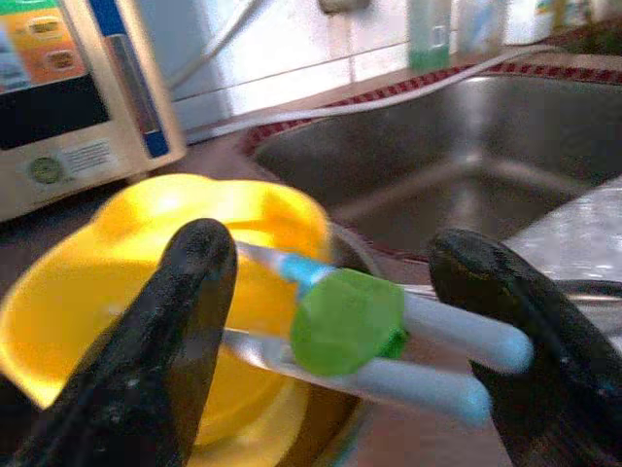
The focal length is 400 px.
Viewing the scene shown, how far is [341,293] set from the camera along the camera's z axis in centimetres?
8.6

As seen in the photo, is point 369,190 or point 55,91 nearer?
point 55,91

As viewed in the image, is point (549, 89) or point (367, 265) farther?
point (549, 89)

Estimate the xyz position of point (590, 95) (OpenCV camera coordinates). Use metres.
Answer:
(0.323, -0.157, 0.447)

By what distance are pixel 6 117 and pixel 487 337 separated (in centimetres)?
29.9

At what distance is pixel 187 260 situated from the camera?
79 mm

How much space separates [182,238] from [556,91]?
1.765ft

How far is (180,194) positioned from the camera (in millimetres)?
177

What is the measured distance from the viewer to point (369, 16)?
0.525m

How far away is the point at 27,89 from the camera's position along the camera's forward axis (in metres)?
0.246

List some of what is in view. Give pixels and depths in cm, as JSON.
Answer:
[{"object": "green-capped utensil", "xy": [346, 321], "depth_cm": 8.0}]

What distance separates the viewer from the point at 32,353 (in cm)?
11.3

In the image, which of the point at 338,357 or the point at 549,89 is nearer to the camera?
the point at 338,357

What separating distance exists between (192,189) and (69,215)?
0.581 ft

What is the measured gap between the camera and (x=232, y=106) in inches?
18.61

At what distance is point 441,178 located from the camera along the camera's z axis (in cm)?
55.6

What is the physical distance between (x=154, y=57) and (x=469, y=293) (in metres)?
0.290

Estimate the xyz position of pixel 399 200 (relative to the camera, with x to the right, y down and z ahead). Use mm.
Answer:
(119, -42, 528)
